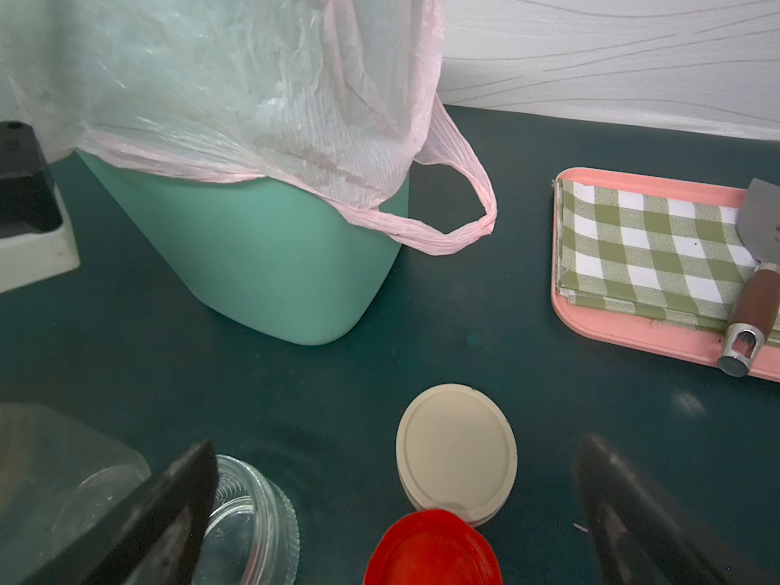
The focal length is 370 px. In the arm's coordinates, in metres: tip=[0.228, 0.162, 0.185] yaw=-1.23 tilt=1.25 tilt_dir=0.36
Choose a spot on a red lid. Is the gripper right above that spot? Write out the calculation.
Red lid: at (431, 550)
Where the gripper would land: (411, 560)
Gap right in the picture ≈ 0.011 m
Gap up in the picture ≈ 0.005 m
Picture right, in the arm's axes = (cos(yaw), sin(yaw)) = (cos(-1.23), sin(-1.23)) = (0.334, -0.942)
Picture up, in the arm's axes = (-sin(yaw), cos(yaw)) = (0.942, 0.334)
Move = gap right × picture right + gap up × picture up = 0.011 × (0.334, -0.942) + 0.005 × (0.942, 0.334) = (0.008, -0.009) m
New position = tip + move = (0.228, 0.162) + (0.008, -0.009) = (0.236, 0.153) m
Distance to move = √(0.008² + (-0.009)²) = 0.012 m
Lined up (within 0.02 m)? 0.012 < 0.02, so yes
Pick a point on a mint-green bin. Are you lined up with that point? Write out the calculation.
Mint-green bin: at (262, 249)
Where the gripper would land: (411, 560)
Gap right in the picture ≈ -0.086 m
Gap up in the picture ≈ 0.129 m
Picture right, in the arm's axes = (cos(yaw), sin(yaw)) = (cos(-1.23), sin(-1.23)) = (0.334, -0.942)
Picture up, in the arm's axes = (-sin(yaw), cos(yaw)) = (0.942, 0.334)
Move = gap right × picture right + gap up × picture up = -0.086 × (0.334, -0.942) + 0.129 × (0.942, 0.334) = (0.093, 0.124) m
New position = tip + move = (0.228, 0.162) + (0.093, 0.124) = (0.321, 0.286) m
Distance to move = √(0.093² + 0.124²) = 0.155 m
Lined up (within 0.02 m)? 0.155 ≥ 0.02, so no
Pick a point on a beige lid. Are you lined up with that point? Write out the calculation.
Beige lid: at (457, 445)
Where the gripper would land: (411, 560)
Gap right in the picture ≈ 0.032 m
Gap up in the picture ≈ 0.058 m
Picture right, in the arm's axes = (cos(yaw), sin(yaw)) = (cos(-1.23), sin(-1.23)) = (0.334, -0.942)
Picture up, in the arm's axes = (-sin(yaw), cos(yaw)) = (0.942, 0.334)
Move = gap right × picture right + gap up × picture up = 0.032 × (0.334, -0.942) + 0.058 × (0.942, 0.334) = (0.065, -0.011) m
New position = tip + move = (0.228, 0.162) + (0.065, -0.011) = (0.293, 0.151) m
Distance to move = √(0.065² + (-0.011)²) = 0.066 m
Lined up (within 0.02 m)? 0.066 ≥ 0.02, so no
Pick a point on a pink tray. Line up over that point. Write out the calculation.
Pink tray: at (619, 328)
Where the gripper would land: (411, 560)
Gap right in the picture ≈ 0.181 m
Gap up in the picture ≈ 0.148 m
Picture right, in the arm's axes = (cos(yaw), sin(yaw)) = (cos(-1.23), sin(-1.23)) = (0.334, -0.942)
Picture up, in the arm's axes = (-sin(yaw), cos(yaw)) = (0.942, 0.334)
Move = gap right × picture right + gap up × picture up = 0.181 × (0.334, -0.942) + 0.148 × (0.942, 0.334) = (0.200, -0.121) m
New position = tip + move = (0.228, 0.162) + (0.200, -0.121) = (0.428, 0.041) m
Distance to move = √(0.200² + (-0.121)²) = 0.234 m
Lined up to begin with (within 0.02 m)? 0.234 ≥ 0.02, so no
